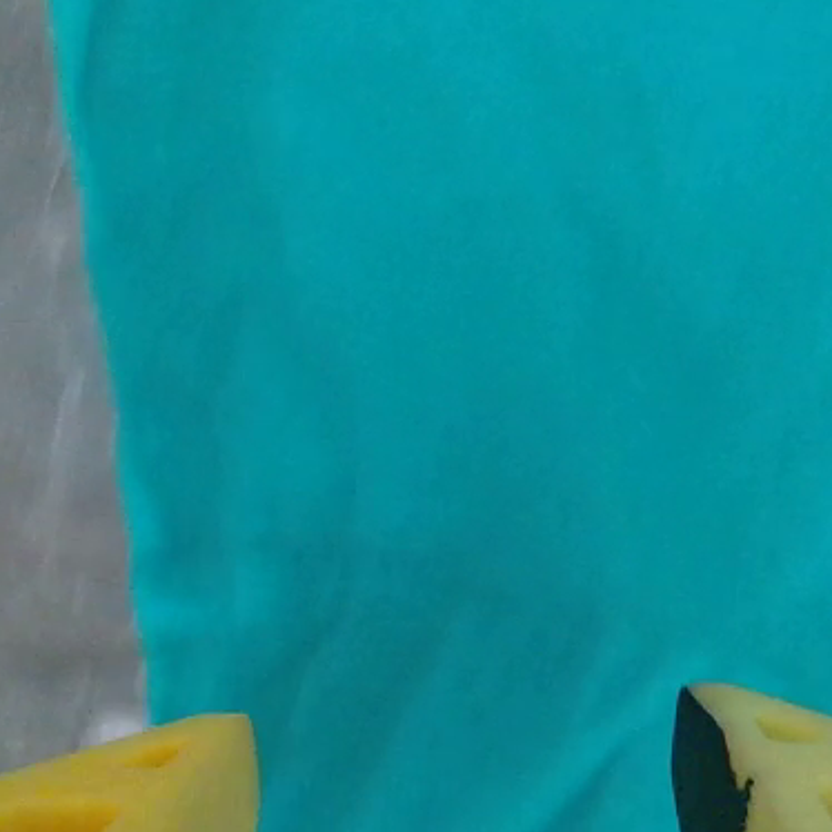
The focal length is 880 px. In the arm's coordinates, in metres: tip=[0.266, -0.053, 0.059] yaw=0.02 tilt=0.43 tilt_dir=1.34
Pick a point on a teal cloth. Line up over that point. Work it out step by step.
Teal cloth: pixel (632, 279)
Where the gripper would land: (433, 617)
Offset right in the image ~ 0.031 m
Offset up in the image ~ 0.052 m
Image right, in the arm's axes = (cos(yaw), sin(yaw)) = (cos(0.02), sin(0.02)) = (1.000, 0.020)
Image up, in the arm's axes = (-sin(yaw), cos(yaw)) = (-0.020, 1.000)
Move = offset right * image right + offset up * image up = 0.031 * (1.000, 0.020) + 0.052 * (-0.020, 1.000) = (0.030, 0.053) m
Target = tip + move = (0.266, -0.053) + (0.030, 0.053) = (0.296, 0.000) m
Length of the move = sqrt(0.030**2 + 0.053**2) = 0.061 m
Lined up before moving (within 0.02 m)? 0.061 >= 0.02, so no
